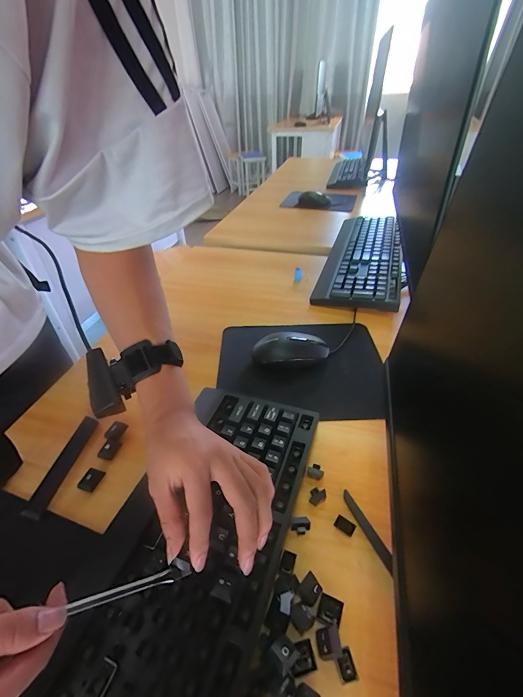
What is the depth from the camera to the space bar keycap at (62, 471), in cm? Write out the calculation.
Edge pixels: (94, 418), (27, 518)
Real size across the line of sight ≈ 13.2 cm
Apparent size = √((94 - 27)² + (518 - 418)²) = 120 px
Focal length ≈ 320 px
Depth = focal length · real size / apparent size = 320 · 13.2 / 120 = 35.2 cm
